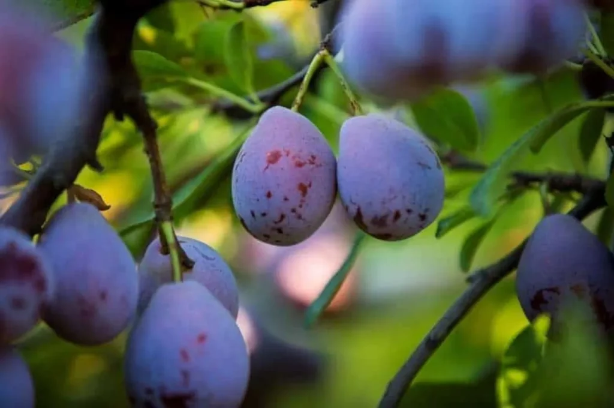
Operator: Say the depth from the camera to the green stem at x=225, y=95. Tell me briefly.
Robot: Around 50.7 centimeters.
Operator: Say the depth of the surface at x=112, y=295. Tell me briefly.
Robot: Around 34.2 centimeters.
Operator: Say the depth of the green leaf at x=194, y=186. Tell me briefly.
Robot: Around 46.3 centimeters.
